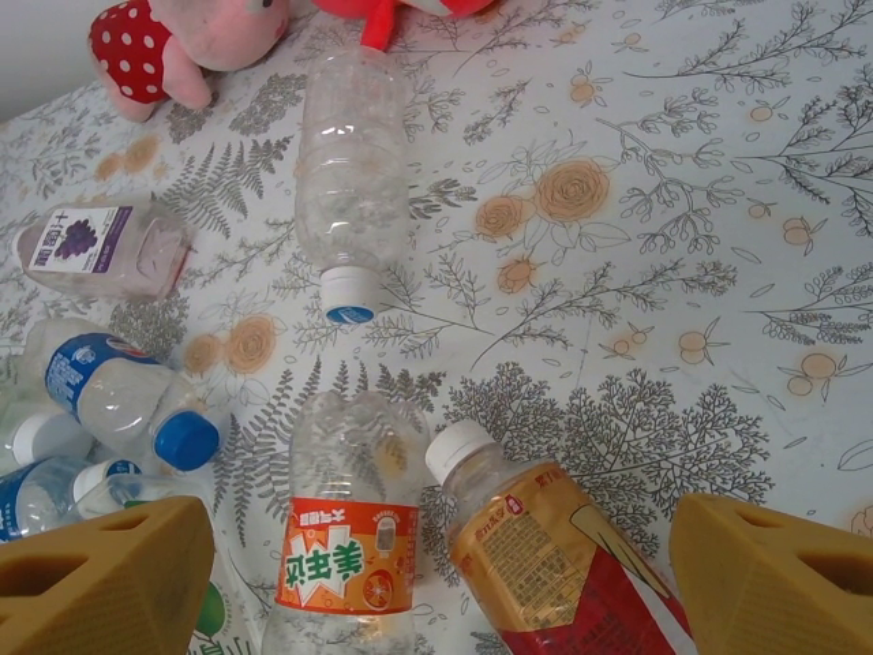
<question>From what the wrist cam shows, up or down to be dead-on the red-labelled bottle seen at (573, 560)? Reply in plain English.</question>
<answer>Judging by the wrist camera, the tool tip reaches alignment with the red-labelled bottle seen at (573, 560) by moving down.</answer>
<question>How far off are the gripper fingertips from the blue cap seen at (351, 314)? Reply in plain English.</question>
<answer>The blue cap seen at (351, 314) is located 19.5 cm from the end effector's fingertips.</answer>
<question>How far forward, along the gripper's axis, is the red-labelled bottle seen at (573, 560) from the tips of the jaws? Reply in plain English.</question>
<answer>Moving straight along its axis, the tool tip reaches the level of the red-labelled bottle seen at (573, 560) after 5.6 cm.</answer>
<question>If you want to line up with the red-labelled bottle seen at (573, 560), is it a left or a right move? Reply in plain English.</question>
<answer>Relative to my fingers, the red-labelled bottle seen at (573, 560) is on my right.</answer>
